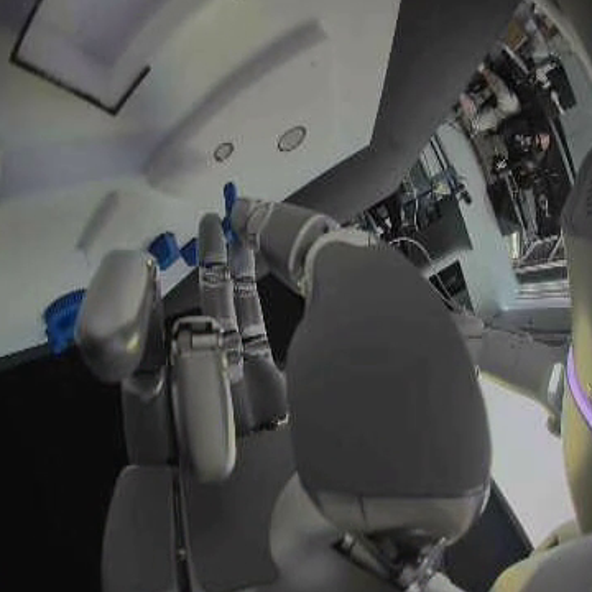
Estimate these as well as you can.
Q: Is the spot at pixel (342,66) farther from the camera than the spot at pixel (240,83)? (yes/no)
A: yes
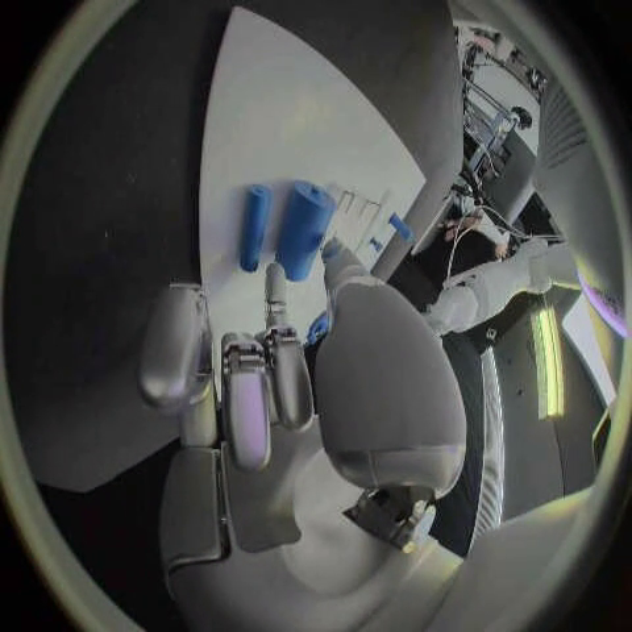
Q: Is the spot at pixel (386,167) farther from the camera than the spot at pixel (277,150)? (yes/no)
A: yes
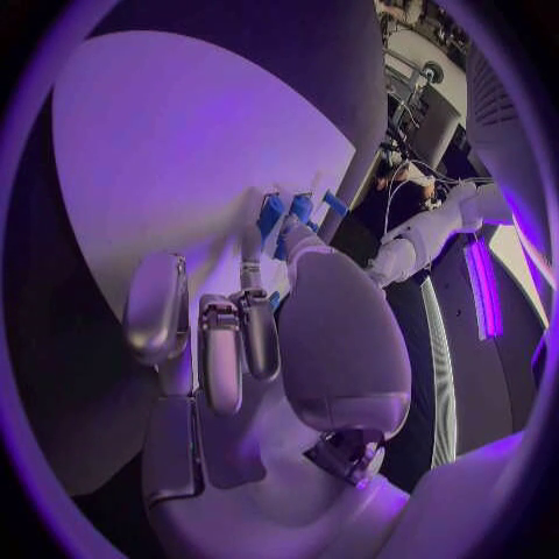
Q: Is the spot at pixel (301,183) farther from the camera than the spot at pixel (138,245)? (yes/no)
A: yes
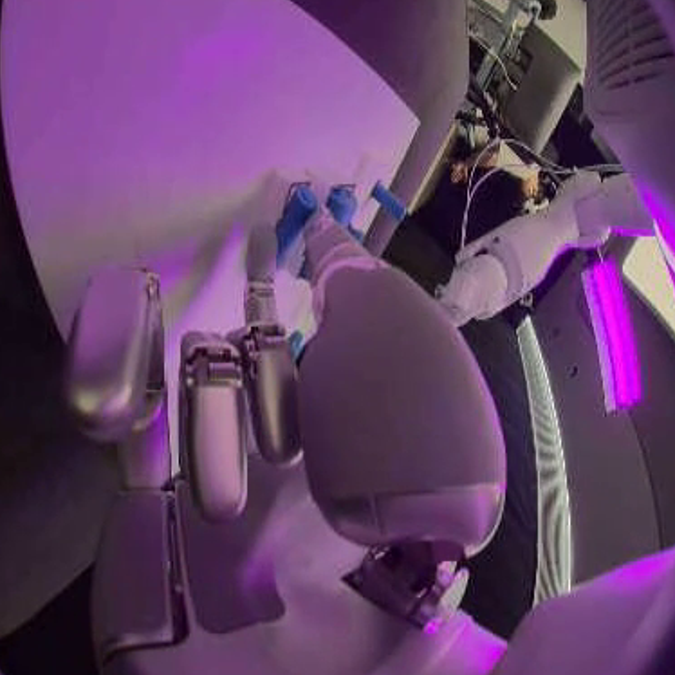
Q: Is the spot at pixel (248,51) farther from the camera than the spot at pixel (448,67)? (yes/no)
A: no
